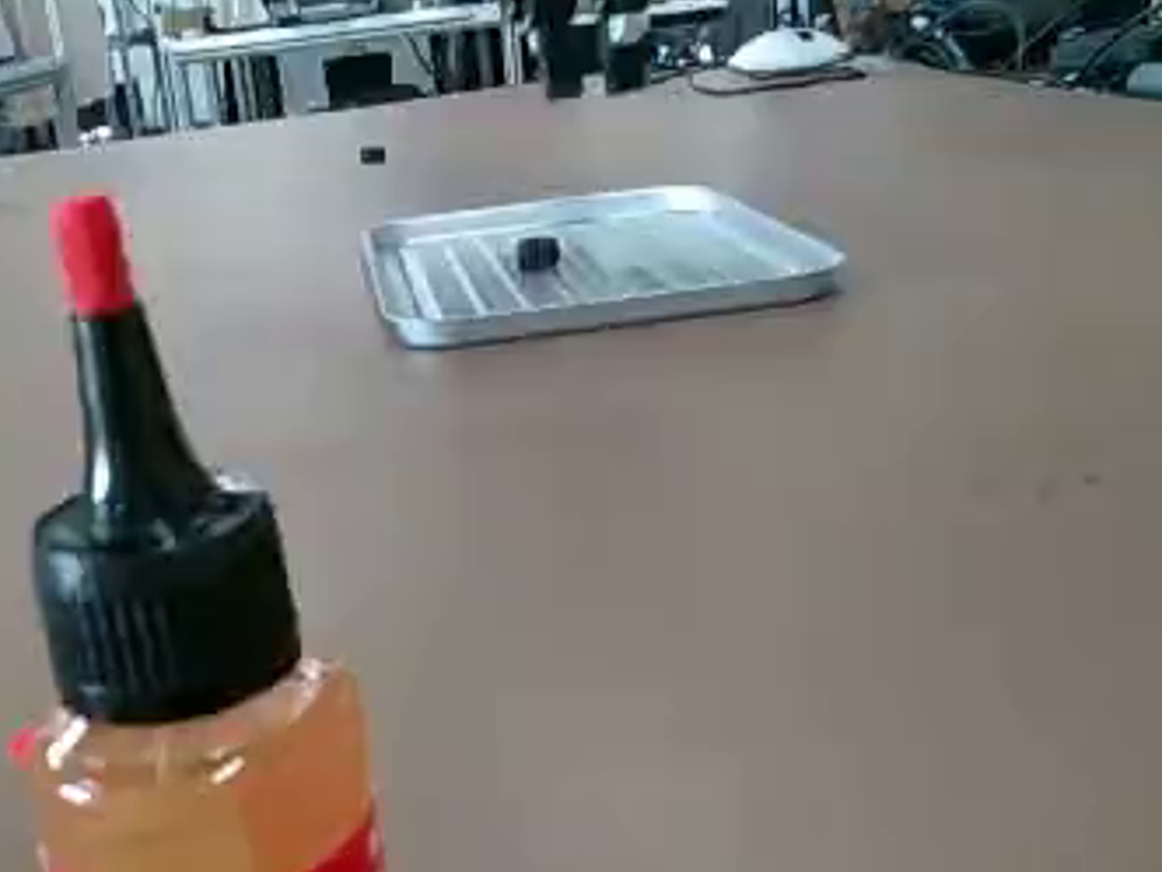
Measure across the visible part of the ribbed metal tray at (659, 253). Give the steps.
True size ~ 20.3 cm
Edge pixels: (372, 289), (802, 234)
Apparent size = sqrt((802 - 372)**2 + (289 - 234)**2) = 434 px
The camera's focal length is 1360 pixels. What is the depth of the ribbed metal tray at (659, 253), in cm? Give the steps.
Depth = focal length * true size / apparent size = 1360 * 20.3 / 434 = 63.6 cm
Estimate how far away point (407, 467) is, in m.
0.435
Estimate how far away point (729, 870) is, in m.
0.227
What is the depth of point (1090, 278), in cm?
54.8
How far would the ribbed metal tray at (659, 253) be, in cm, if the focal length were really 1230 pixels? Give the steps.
Depth = focal length * true size / apparent size = 1230 * 20.3 / 434 = 57.5 cm
